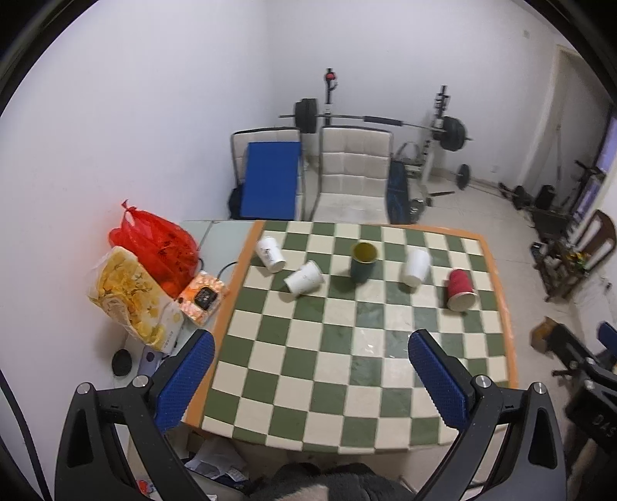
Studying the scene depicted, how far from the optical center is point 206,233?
818 mm

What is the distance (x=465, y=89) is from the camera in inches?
57.20

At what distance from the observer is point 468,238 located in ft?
2.513

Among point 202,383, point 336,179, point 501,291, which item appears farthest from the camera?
point 336,179

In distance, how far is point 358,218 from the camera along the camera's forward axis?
4.173 ft

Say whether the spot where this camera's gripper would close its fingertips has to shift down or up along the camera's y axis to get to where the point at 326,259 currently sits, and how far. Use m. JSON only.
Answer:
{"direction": "up", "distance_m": 0.043}

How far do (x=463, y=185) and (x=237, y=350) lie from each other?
2.711 meters

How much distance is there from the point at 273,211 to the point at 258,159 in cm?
30.9

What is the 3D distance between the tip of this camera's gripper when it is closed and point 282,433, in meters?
0.462

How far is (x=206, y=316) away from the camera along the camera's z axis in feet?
1.940

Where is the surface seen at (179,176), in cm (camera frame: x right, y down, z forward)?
(-52.4, -34.4, 80.3)

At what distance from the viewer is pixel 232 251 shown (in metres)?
0.757

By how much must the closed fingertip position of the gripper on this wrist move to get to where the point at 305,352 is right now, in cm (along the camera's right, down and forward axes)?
(-1.0, 18.6, 41.9)

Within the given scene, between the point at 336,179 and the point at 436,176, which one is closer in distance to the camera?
the point at 336,179

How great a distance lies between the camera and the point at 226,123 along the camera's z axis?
1081mm

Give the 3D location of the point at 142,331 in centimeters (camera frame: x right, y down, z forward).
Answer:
(-39.9, 16.5, 44.3)

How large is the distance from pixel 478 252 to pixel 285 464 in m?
1.274

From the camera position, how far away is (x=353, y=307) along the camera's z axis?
622 millimetres

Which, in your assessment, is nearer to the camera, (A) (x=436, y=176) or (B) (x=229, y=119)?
(B) (x=229, y=119)

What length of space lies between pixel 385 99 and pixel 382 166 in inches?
44.86

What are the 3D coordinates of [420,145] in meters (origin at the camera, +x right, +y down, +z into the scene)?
(1.146, -1.212, 2.048)

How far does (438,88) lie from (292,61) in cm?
137.8

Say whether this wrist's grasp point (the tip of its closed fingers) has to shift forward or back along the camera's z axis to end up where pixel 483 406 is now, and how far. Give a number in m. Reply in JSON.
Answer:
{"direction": "back", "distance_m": 0.076}

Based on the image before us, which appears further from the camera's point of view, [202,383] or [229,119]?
[229,119]

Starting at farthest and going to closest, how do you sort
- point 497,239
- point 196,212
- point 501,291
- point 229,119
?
1. point 497,239
2. point 229,119
3. point 196,212
4. point 501,291

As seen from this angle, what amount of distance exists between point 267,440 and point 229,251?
584mm

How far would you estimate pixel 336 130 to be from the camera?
113.7cm
